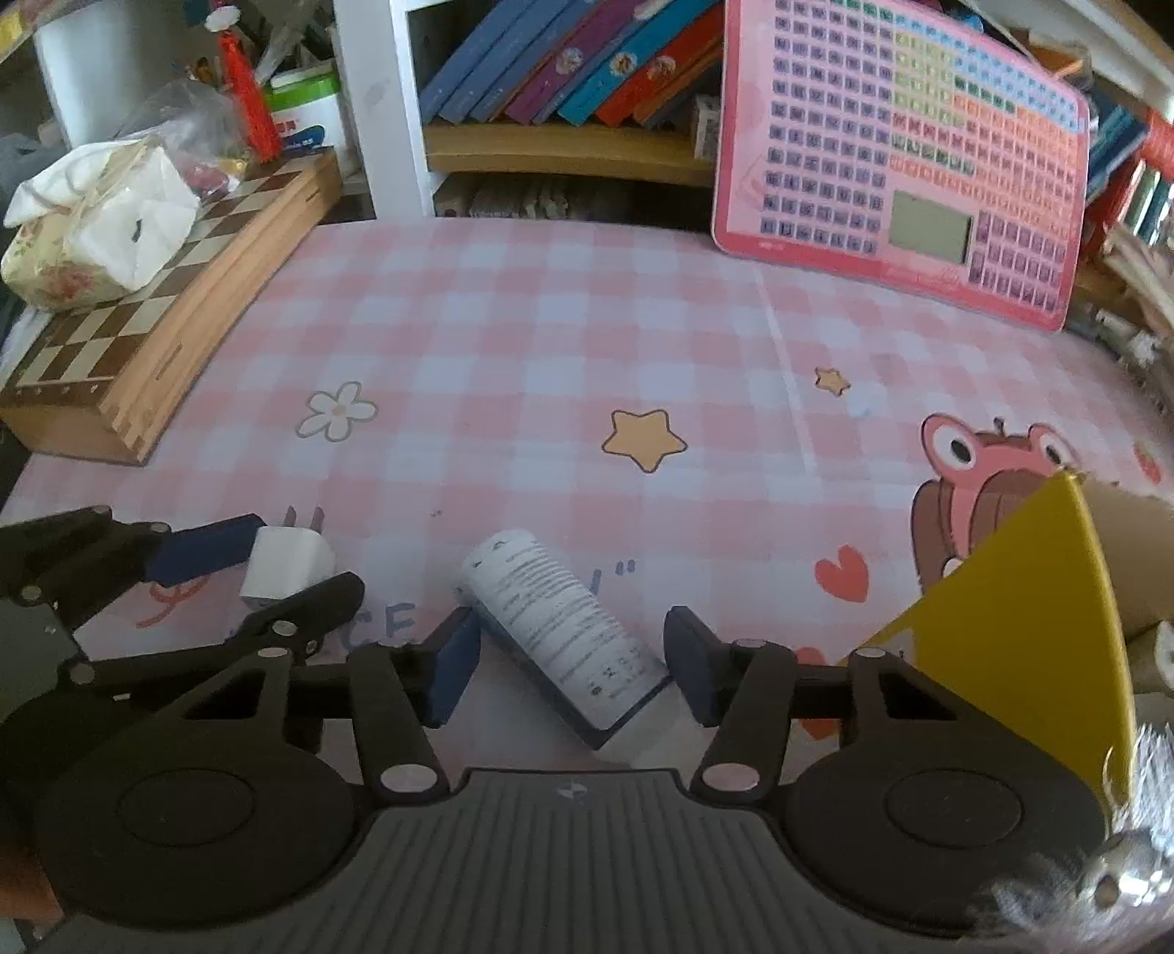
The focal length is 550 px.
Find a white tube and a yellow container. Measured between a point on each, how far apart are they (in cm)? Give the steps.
White tube: at (561, 619), depth: about 14.9 cm
Yellow container: at (1027, 646), depth: about 8.0 cm
Difference across the image: about 9.7 cm
Depth difference = 14.9 - 8.0 = 6.9 cm
Total distance = sqrt(difference across the image^2 + depth difference^2) = sqrt(9.7^2 + 6.9^2) = 11.9 cm
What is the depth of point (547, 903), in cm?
3.8
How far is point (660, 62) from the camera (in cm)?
30.8
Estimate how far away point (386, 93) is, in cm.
27.2
